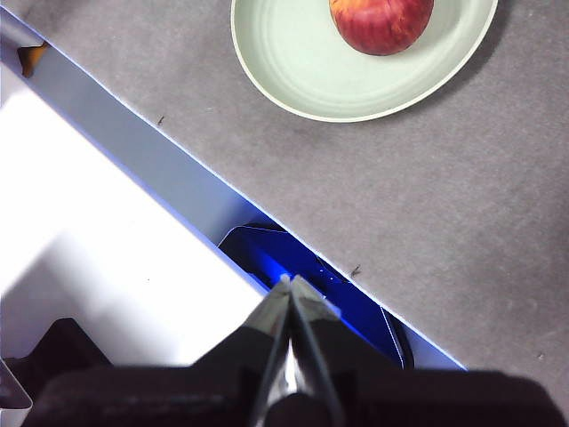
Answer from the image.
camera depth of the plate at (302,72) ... 13.0 inches
